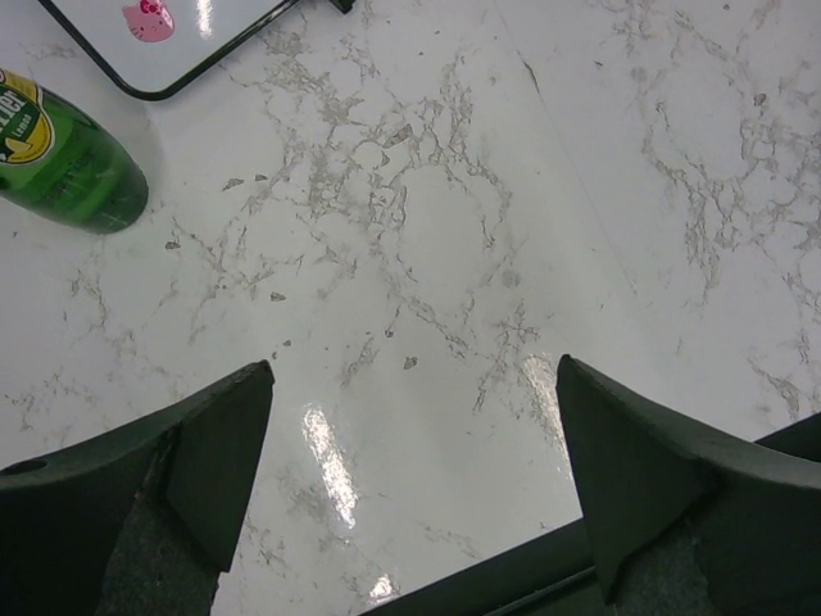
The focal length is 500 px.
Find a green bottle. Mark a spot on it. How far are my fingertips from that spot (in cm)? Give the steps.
Where the fingertips would meet: pixel (412, 373), depth ~ 14.9 cm
Green bottle: pixel (64, 170), depth ~ 27.7 cm
Forward = object depth - fingertip depth = 27.7 - 14.9 = 12.8 cm
Right of the fingertips ~ -19.5 cm
Down from the fingertips ~ -9.7 cm
Total distance = sqrt(forward**2 + right**2 + down**2) = sqrt(12.8**2 + (-19.5)**2 + (-9.7)**2) = 25.3 cm
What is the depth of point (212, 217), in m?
0.361
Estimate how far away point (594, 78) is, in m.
0.385
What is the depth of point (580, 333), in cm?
35.4
